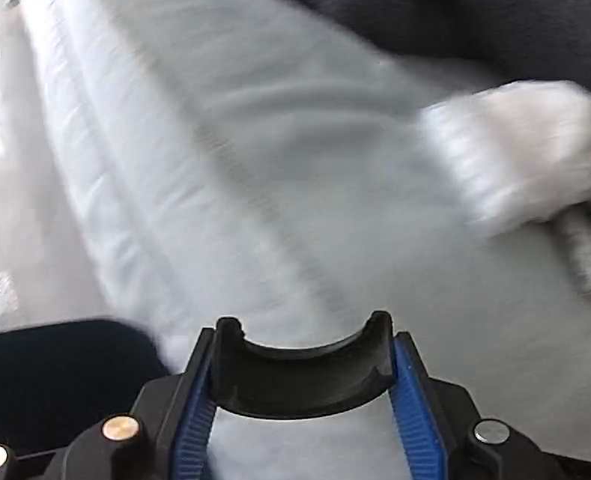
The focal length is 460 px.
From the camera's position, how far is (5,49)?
97.1 centimetres

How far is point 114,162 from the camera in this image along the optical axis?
0.27 metres

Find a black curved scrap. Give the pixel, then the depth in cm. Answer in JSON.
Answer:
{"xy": [303, 381], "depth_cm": 11.2}

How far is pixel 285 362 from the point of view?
0.11 m

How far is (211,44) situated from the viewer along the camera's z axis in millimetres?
266

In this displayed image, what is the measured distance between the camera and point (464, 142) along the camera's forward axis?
0.18 meters

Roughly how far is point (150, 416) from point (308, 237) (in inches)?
4.40

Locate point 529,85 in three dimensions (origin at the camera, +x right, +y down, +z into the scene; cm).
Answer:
(11.4, -7.5, 19.5)

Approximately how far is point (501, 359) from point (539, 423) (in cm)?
2.8

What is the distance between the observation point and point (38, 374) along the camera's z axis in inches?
11.35

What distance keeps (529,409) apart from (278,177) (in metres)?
0.14

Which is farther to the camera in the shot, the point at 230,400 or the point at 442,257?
the point at 442,257

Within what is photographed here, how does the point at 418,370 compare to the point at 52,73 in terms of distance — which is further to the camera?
the point at 52,73

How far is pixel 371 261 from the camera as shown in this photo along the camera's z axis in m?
0.18

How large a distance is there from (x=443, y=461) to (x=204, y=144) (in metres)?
0.18

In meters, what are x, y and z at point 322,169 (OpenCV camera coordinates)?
(0.012, -0.031, 0.204)

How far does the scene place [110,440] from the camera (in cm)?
7.2

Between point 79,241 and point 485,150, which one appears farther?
point 79,241
